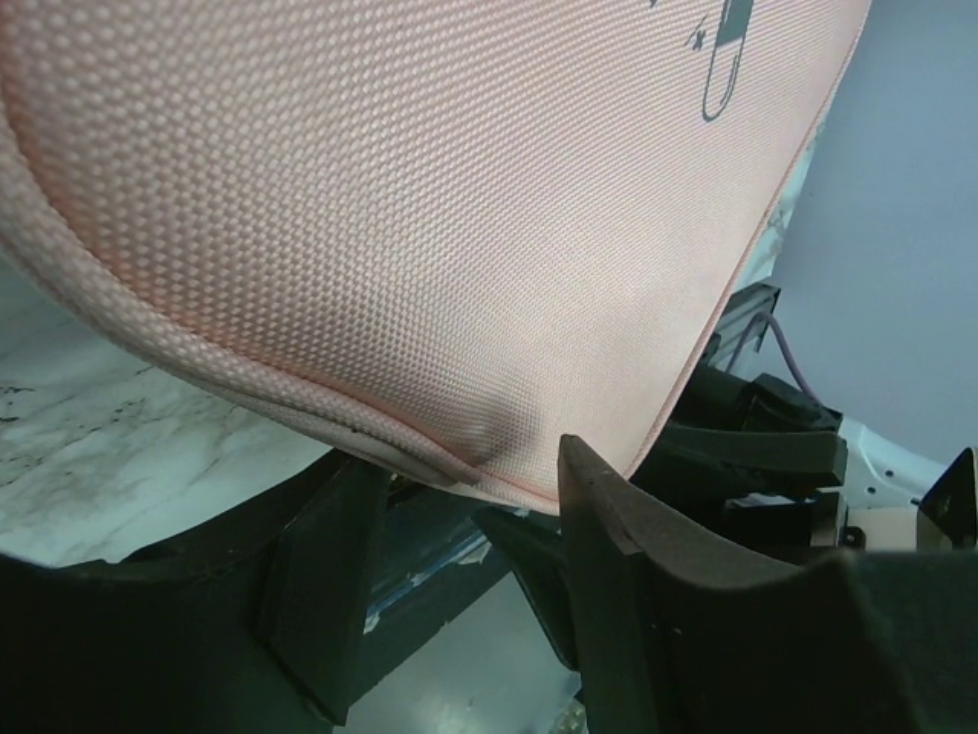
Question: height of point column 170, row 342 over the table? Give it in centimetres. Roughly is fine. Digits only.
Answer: 9

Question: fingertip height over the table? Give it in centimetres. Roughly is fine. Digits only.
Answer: 9

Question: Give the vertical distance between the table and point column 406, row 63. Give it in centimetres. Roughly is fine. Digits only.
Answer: 9

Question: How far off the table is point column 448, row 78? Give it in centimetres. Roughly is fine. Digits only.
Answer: 9

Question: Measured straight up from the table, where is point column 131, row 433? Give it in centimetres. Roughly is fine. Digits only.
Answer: 0

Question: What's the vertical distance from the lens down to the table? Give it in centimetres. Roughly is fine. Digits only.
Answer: 16

